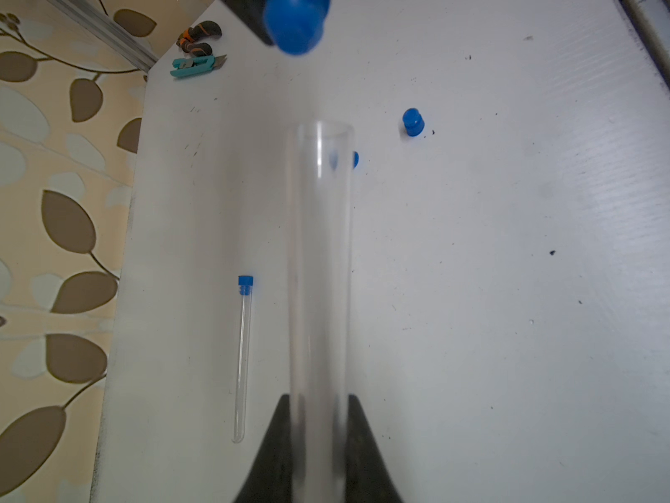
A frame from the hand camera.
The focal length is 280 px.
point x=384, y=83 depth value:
11.4 in
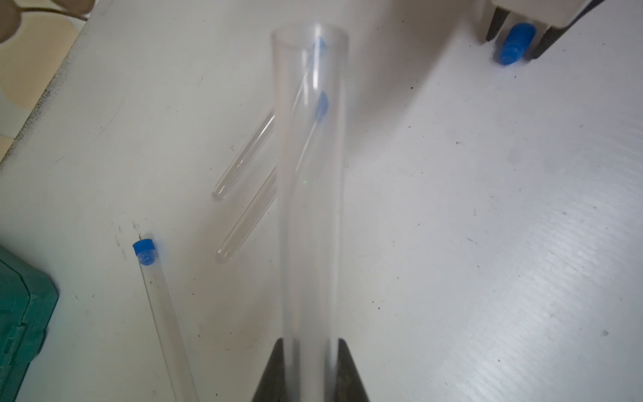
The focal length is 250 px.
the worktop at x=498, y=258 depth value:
6.6 in
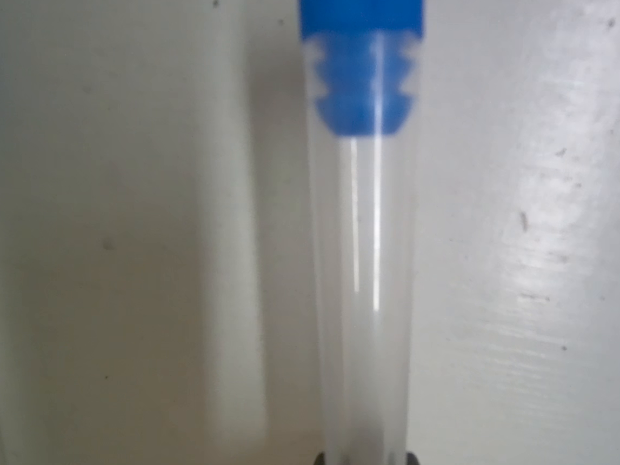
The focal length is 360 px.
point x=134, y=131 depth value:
3.4 in
